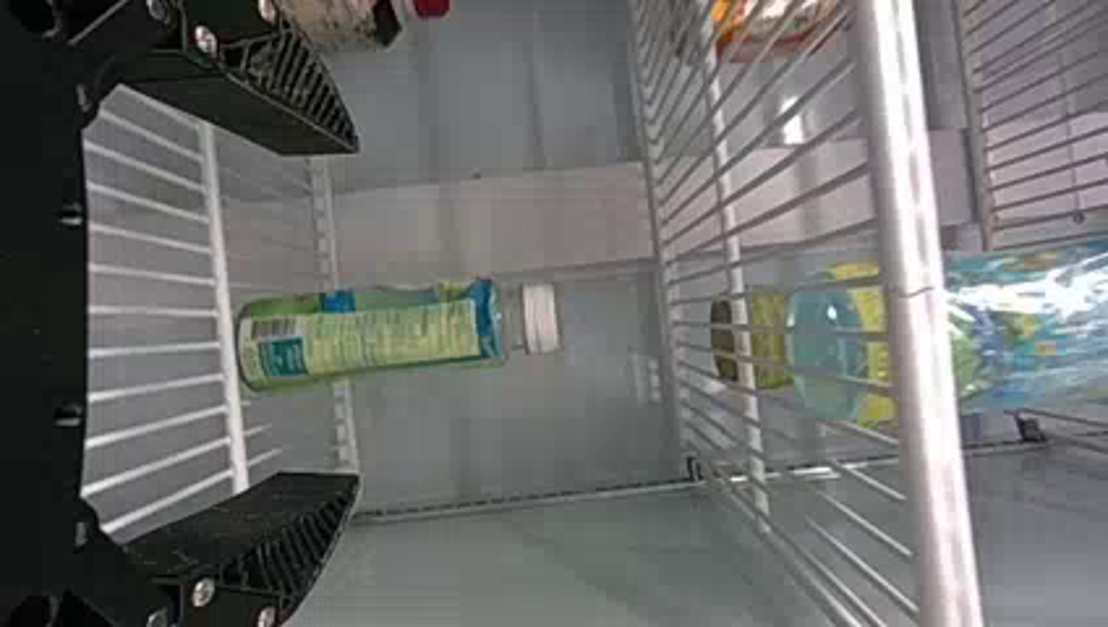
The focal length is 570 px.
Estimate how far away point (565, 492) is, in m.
0.46
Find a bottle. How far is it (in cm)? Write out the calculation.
Position in the image: (377, 338)
Opposite edges: (239, 347), (556, 311)
Apparent span = sqrt((556 - 239)^2 + (347 - 311)^2) = 319 px
Real span: about 17.5 cm
Distance from the camera = focal length * real span / apparent span = 570 * 17.5 / 319 = 31.3 cm
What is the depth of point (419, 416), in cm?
48.7
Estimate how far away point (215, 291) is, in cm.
30.2
